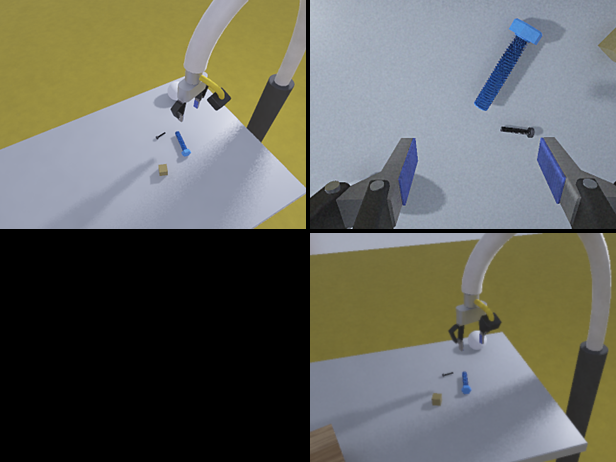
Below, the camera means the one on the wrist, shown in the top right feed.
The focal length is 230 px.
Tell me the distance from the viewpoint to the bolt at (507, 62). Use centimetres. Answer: approximately 19.9 centimetres
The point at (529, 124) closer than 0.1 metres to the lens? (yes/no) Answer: no
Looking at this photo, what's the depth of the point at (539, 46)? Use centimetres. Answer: approximately 20.9 centimetres
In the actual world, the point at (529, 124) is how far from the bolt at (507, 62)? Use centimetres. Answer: approximately 8.2 centimetres
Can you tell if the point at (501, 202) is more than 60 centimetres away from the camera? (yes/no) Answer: no
